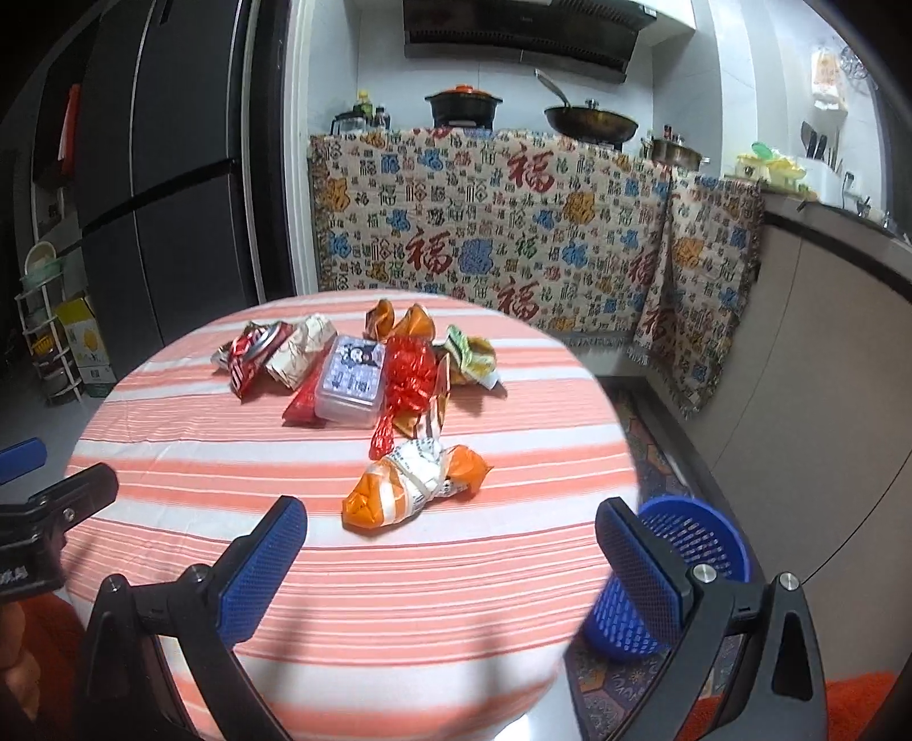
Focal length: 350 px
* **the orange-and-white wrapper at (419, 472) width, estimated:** 49 mm
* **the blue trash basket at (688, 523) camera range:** 501 mm
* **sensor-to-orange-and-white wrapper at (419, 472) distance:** 247 mm
